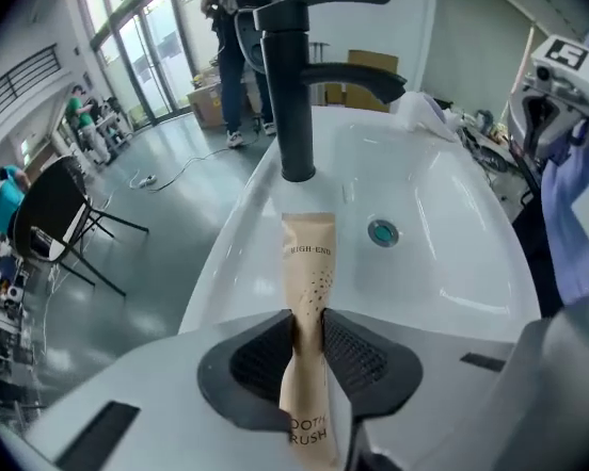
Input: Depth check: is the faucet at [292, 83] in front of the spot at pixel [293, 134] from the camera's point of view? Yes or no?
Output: yes
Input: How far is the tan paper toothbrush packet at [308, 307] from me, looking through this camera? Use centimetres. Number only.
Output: 10.4
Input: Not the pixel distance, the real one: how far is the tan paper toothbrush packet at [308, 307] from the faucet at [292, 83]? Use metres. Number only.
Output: 0.176
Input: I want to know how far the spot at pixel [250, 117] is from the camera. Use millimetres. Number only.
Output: 1668
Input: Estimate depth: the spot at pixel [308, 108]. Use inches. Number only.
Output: 5.0
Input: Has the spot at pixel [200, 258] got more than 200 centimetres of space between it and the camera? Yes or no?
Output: no
